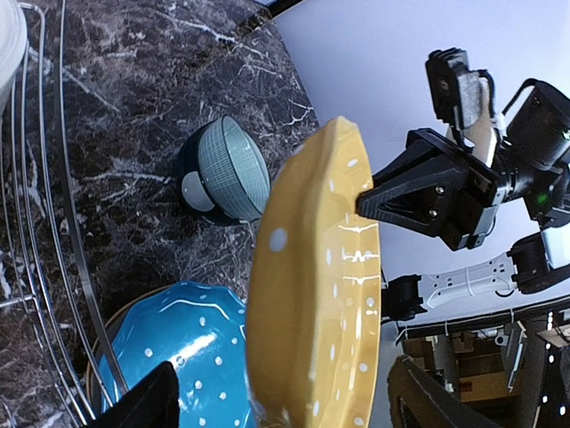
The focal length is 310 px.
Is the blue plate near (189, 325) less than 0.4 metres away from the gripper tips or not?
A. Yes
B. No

A

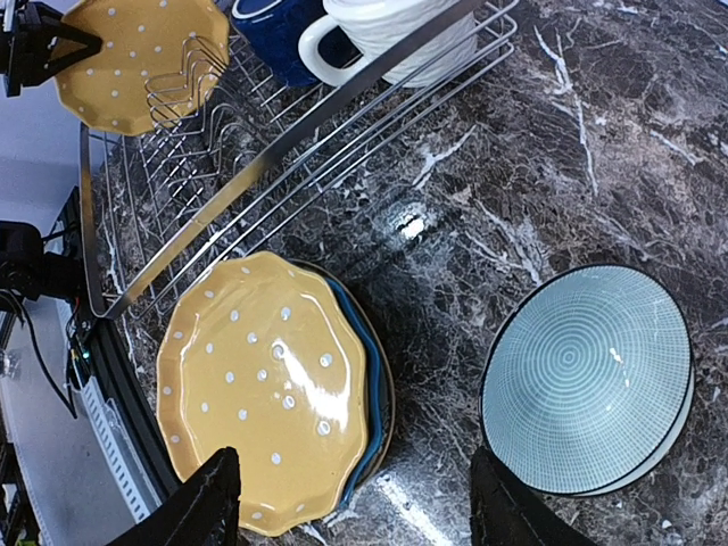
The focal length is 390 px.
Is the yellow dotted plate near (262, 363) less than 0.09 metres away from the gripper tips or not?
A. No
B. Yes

A

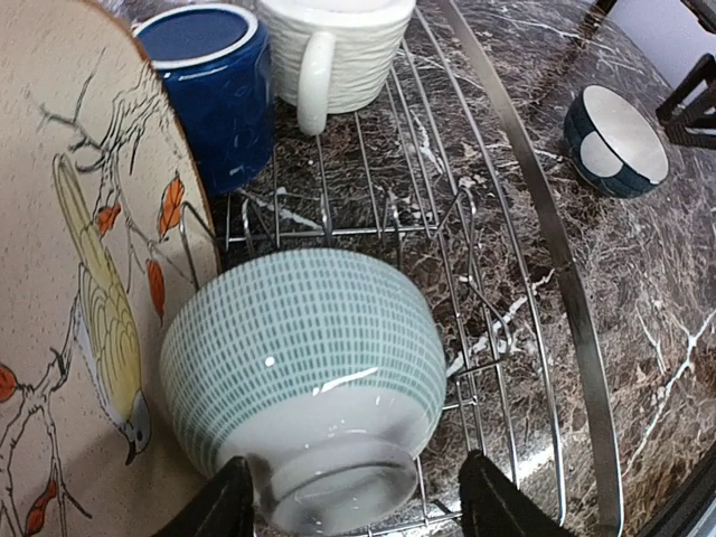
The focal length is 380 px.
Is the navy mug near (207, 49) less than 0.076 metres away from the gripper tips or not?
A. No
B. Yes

A

